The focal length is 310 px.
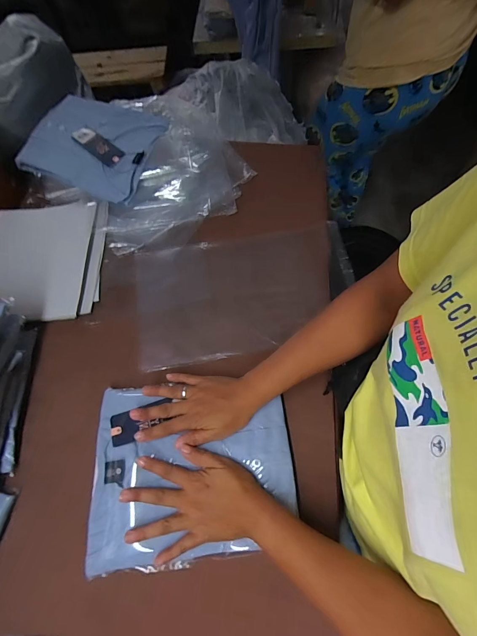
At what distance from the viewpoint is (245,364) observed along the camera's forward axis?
0.489 m

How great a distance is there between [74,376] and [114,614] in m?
0.309

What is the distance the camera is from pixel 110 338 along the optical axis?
506mm

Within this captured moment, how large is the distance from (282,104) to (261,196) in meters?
0.276

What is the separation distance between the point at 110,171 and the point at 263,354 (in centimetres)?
48.7

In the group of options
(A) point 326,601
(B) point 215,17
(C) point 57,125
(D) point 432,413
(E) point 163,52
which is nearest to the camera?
(D) point 432,413

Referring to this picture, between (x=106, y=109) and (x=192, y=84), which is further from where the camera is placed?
(x=192, y=84)

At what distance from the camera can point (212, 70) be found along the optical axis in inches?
31.27

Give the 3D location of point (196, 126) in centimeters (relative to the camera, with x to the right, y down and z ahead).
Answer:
(-10.0, -46.4, 73.9)

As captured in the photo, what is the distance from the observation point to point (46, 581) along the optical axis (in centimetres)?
37.5

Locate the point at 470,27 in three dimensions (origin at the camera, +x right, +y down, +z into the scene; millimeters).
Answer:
(549, -690, 726)

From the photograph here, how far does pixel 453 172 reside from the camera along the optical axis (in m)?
1.954

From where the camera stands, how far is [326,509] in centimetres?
40.0

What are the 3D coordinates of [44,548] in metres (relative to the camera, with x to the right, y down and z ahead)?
(-0.248, 0.294, 0.390)

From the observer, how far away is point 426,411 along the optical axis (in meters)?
0.210

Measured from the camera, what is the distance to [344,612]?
261mm

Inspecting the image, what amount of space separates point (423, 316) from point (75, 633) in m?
0.507

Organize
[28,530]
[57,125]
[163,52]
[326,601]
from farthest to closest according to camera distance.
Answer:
1. [163,52]
2. [57,125]
3. [28,530]
4. [326,601]

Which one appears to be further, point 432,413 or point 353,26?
point 353,26

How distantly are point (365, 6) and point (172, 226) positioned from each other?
74.8cm

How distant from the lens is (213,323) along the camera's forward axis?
0.524m

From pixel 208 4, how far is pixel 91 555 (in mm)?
1569

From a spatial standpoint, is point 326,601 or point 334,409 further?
point 334,409
